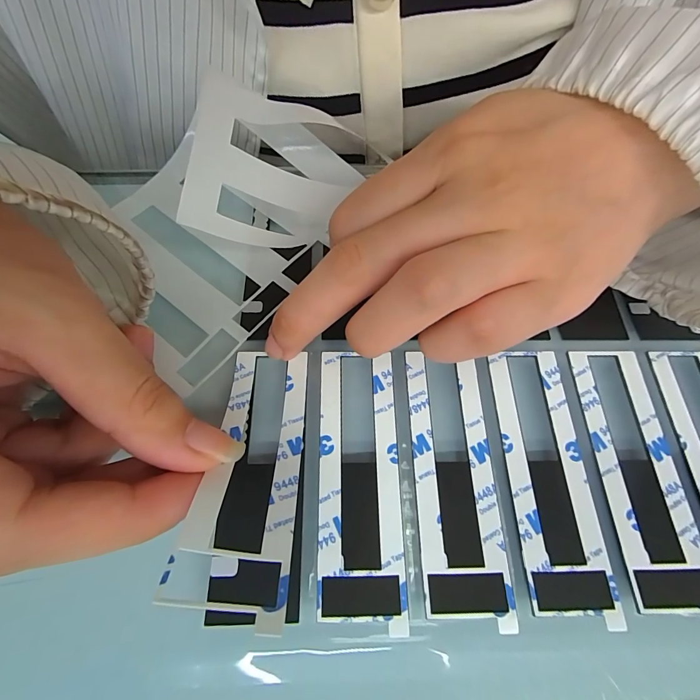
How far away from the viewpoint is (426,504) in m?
0.12

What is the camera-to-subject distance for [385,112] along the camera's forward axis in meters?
0.19

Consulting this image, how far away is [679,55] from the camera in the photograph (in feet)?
0.34

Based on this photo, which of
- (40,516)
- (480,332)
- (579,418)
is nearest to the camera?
(40,516)

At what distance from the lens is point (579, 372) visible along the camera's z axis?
142 millimetres

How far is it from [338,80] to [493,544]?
8.43 inches

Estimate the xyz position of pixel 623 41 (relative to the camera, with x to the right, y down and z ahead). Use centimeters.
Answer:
(8.3, -9.3, 11.0)

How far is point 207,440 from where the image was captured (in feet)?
0.34

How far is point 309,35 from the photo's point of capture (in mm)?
172

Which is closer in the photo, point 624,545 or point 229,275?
point 624,545

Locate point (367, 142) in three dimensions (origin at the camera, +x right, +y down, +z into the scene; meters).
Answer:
(0.010, -0.120, 0.209)

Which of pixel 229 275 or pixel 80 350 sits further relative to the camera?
pixel 229 275

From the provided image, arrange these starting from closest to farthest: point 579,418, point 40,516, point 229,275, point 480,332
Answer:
point 40,516 < point 480,332 < point 579,418 < point 229,275

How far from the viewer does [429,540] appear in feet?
0.39

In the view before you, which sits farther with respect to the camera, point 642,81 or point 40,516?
point 642,81

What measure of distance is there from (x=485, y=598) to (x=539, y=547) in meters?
0.02

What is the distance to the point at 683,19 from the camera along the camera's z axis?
10.3cm

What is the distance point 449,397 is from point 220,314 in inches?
3.88

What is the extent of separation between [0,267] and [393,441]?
0.12m

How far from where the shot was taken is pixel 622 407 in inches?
5.49

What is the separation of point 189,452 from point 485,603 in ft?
0.34

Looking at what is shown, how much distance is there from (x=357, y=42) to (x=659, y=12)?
12.1 cm

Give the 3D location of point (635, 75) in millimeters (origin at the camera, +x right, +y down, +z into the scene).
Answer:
(85, -82, 108)
